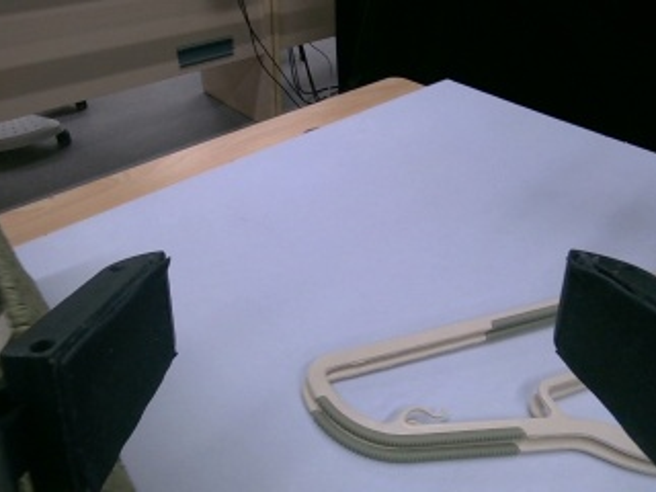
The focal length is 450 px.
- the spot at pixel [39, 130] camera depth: 162.0 centimeters
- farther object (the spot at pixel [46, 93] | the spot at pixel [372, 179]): the spot at pixel [46, 93]
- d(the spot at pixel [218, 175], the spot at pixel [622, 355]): 44.3 centimeters
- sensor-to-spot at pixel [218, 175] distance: 47.7 centimeters
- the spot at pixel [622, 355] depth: 7.9 centimeters
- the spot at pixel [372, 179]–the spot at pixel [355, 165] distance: 3.5 centimeters
